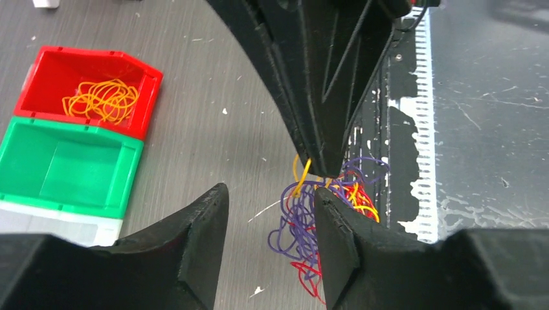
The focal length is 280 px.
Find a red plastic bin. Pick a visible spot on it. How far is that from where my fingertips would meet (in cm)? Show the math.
Where the fingertips would meet: at (269, 190), depth ≈ 14.9 cm
Red plastic bin: at (65, 67), depth ≈ 46.5 cm
Ahead = object depth − fingertip depth = 46.5 − 14.9 = 31.6 cm
Right of the fingertips ≈ -34.8 cm
Down from the fingertips ≈ -16.8 cm
Total distance = √(ahead² + right² + down²) = √(31.6² + (-34.8)² + (-16.8)²) = 49.9 cm
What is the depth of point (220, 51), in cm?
49.4
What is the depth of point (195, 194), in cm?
43.6
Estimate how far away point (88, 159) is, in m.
0.463
